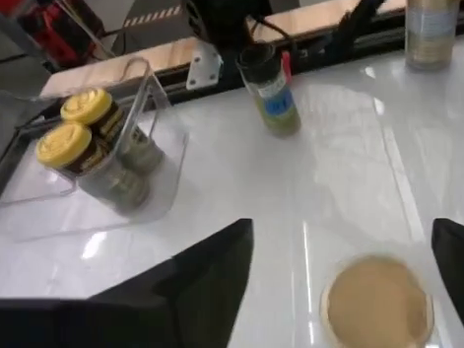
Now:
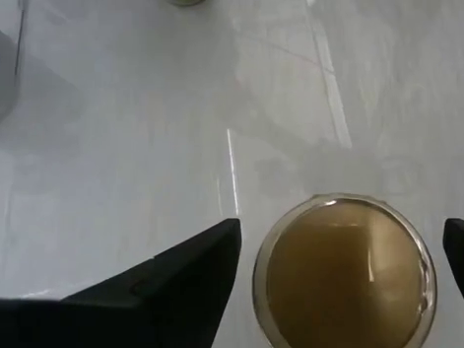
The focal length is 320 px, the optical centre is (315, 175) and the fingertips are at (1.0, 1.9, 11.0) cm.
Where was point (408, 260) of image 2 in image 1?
[411, 295]
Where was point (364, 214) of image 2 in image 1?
[386, 265]
